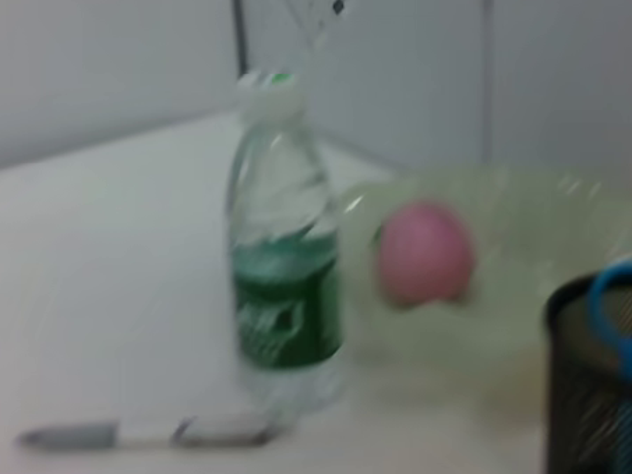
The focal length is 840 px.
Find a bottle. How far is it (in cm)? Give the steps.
Position in the image: (281, 204)
Opposite edges: (275, 76), (290, 416)
Span in pixels = √((290 - 275)² + (416 - 76)²) = 340 px
Real span ≈ 18.8 cm
Depth = focal length × real span / span in pixels = 840 × 18.8 / 340 = 46.4 cm
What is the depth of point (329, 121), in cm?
85.6
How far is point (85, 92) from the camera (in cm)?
91.6
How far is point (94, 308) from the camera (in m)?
0.590
